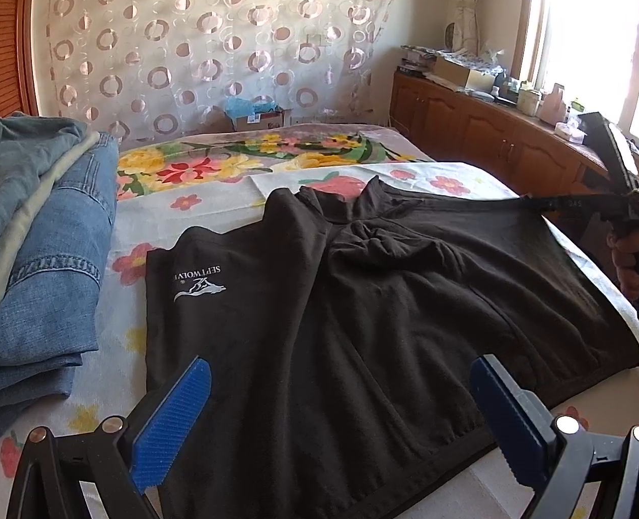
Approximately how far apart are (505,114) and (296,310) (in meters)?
1.574

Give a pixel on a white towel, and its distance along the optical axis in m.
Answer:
[109, 378], 0.164 m

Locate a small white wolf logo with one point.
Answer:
(198, 289)

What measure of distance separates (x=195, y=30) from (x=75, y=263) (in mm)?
1917

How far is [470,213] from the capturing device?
1.075ft

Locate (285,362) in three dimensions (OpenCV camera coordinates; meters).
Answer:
(-0.020, 0.058, 0.171)

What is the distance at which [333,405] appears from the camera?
0.158 meters

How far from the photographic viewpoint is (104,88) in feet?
4.479

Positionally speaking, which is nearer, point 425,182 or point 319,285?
point 319,285

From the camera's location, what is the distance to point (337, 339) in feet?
0.624

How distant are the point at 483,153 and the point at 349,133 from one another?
732 mm

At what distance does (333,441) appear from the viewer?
0.142m

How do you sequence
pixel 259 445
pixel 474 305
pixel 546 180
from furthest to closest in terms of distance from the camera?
1. pixel 546 180
2. pixel 474 305
3. pixel 259 445

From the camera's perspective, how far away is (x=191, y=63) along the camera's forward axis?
150.5 cm

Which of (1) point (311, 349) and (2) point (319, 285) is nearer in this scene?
(1) point (311, 349)

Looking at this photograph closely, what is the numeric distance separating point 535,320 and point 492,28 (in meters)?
2.189

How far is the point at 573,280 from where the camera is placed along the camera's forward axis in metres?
0.248

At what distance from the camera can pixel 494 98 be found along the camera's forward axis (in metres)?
1.429

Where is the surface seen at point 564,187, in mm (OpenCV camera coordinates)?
(1051, -330, 1035)

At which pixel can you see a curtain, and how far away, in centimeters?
(215, 28), 141.8 centimeters
